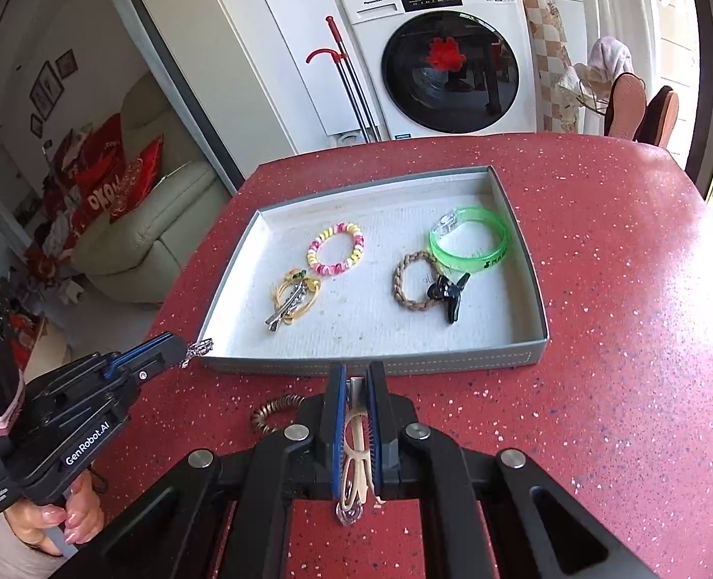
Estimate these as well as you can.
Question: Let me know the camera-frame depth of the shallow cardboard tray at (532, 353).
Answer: Roughly 0.180 meters

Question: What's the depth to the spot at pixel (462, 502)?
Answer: Roughly 0.047 meters

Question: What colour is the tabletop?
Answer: Red with pale speckles

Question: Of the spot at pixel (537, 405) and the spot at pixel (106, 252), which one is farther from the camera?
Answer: The spot at pixel (106, 252)

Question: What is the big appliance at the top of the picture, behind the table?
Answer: It is a white front-loading washing machine with a dark round door.

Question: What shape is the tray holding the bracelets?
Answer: Rectangular, with low sides

